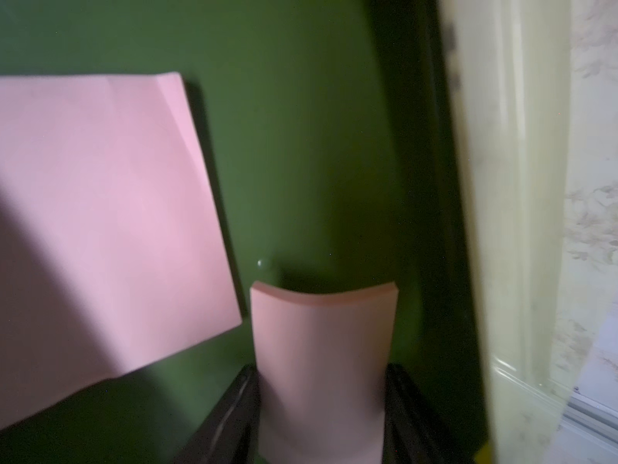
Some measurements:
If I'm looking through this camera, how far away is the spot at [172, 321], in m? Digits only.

0.085

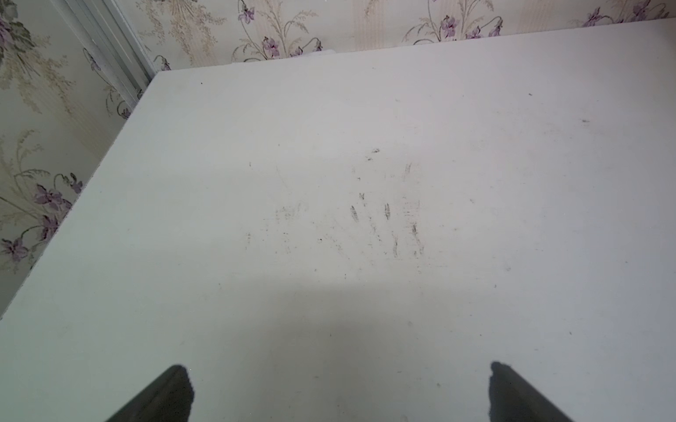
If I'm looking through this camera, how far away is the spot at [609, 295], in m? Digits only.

0.168

